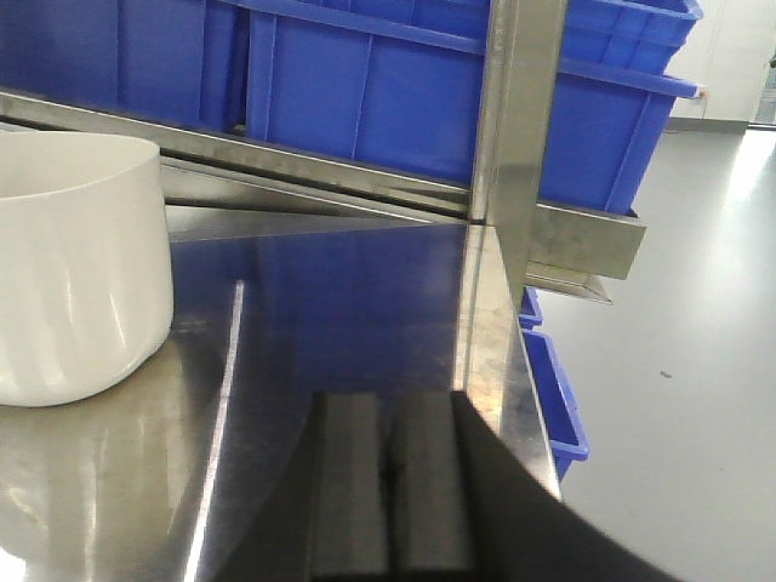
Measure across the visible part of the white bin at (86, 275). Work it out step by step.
Actual size ≈ 16.1 cm
Edge pixels: (86, 133), (86, 397)
Size in the image = 397 − 133 = 264 px
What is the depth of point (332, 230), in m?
0.584
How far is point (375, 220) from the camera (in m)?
0.618
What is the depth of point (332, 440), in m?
0.094
